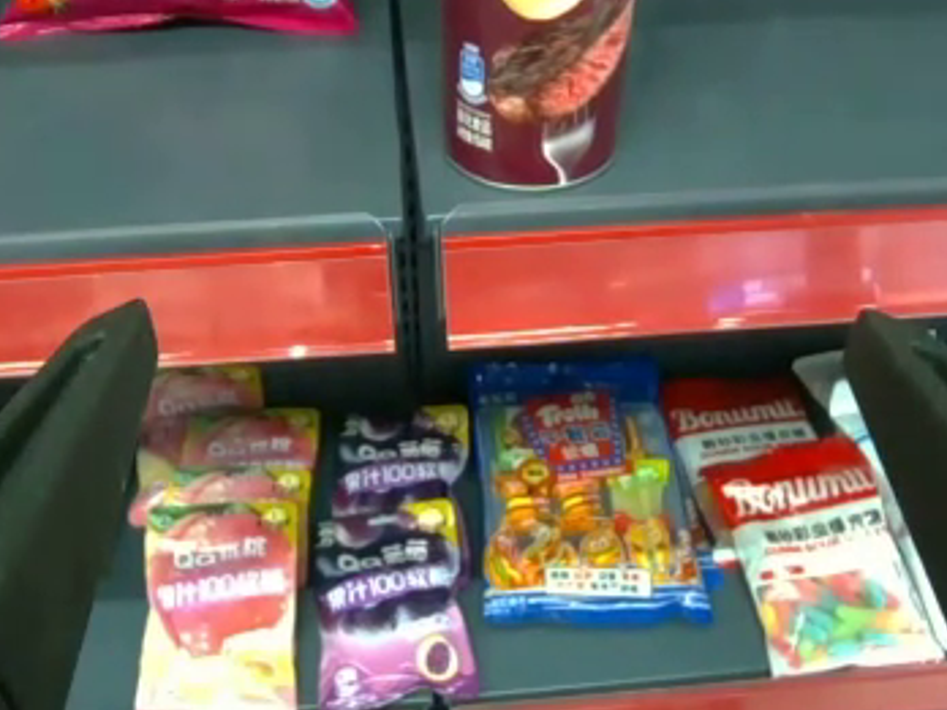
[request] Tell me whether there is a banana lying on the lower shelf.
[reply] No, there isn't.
[request] The snack packets near (575, 501) less wide than 21 centimeters? Answer in JSON.
[reply] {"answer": true}
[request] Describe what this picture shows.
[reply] Two dark gripper fingers reach toward store shelves with red edge strips, where colourful bags of gummy candy lie on the lower shelf and a dark red can stands above.
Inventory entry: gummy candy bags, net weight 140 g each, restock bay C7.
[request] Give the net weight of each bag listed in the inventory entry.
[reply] 140 g
[request] What's the distance from my viewpoint to the snack packets near (575, 501) in centimetres? No need to be exact. Answer in JSON.
[reply] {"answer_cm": 68}
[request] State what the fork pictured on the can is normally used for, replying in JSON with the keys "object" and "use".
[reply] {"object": "fork", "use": "picking up and eating food"}
